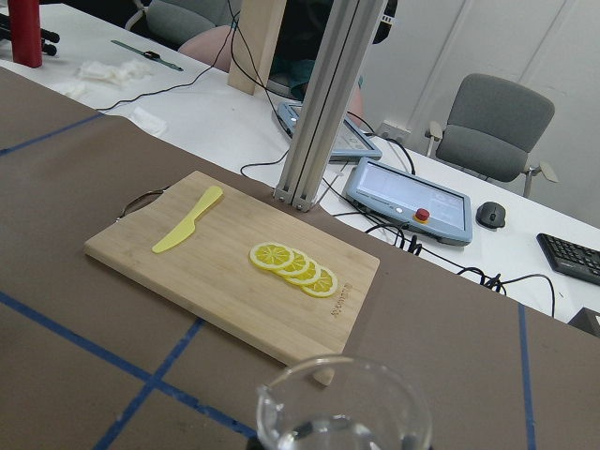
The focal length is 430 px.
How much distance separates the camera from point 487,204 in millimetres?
1121

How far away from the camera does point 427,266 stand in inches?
27.61

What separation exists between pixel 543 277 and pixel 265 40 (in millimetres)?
962

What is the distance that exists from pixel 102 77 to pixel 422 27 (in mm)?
1735

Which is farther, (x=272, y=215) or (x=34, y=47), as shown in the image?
(x=34, y=47)

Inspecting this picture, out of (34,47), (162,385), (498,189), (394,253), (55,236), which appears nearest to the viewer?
(162,385)

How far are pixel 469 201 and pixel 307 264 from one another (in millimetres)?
671

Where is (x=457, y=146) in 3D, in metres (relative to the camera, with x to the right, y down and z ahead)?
(0.733, -0.361, 2.038)

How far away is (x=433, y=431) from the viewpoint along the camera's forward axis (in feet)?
1.538

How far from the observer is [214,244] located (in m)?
0.579

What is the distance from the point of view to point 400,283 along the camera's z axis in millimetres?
650

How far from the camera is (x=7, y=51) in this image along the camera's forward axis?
3.652 feet

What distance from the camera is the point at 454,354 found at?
1.861 ft

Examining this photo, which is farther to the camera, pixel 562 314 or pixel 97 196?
pixel 562 314

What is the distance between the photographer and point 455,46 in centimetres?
225.5

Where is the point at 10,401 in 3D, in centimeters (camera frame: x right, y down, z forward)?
(-25.3, 15.5, 37.6)

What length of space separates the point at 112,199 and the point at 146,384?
0.992 ft

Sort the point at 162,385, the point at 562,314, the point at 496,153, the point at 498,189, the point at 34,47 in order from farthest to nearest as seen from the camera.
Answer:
the point at 496,153 > the point at 498,189 > the point at 34,47 > the point at 562,314 > the point at 162,385

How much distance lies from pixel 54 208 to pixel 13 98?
325 millimetres

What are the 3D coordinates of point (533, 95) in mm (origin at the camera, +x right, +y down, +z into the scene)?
(1048, -579, 1949)

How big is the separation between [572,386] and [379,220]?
482mm

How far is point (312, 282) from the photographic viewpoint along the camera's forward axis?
0.562 m

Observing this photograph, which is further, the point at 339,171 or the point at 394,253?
the point at 339,171
